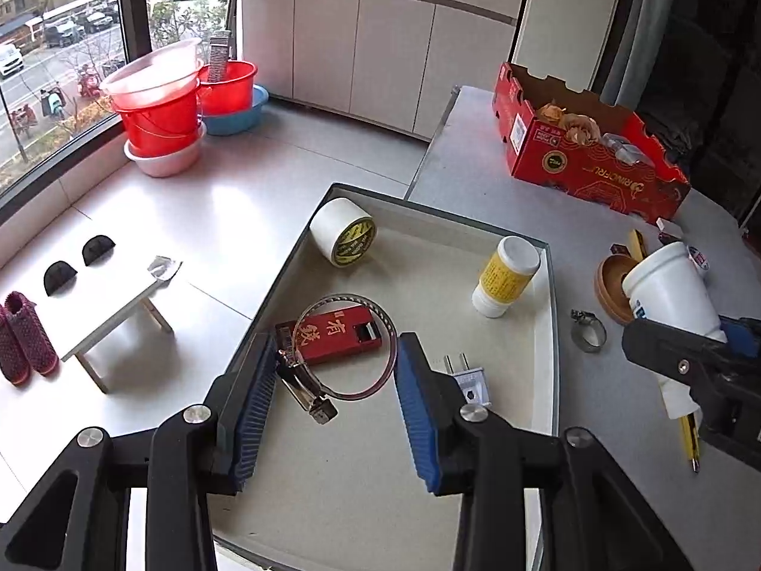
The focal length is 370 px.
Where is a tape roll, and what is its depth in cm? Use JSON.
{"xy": [341, 227], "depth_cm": 27.0}
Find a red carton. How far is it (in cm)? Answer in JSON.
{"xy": [540, 154], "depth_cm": 39.3}
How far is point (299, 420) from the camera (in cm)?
21.3
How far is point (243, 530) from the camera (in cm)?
16.2
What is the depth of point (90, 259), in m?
0.717
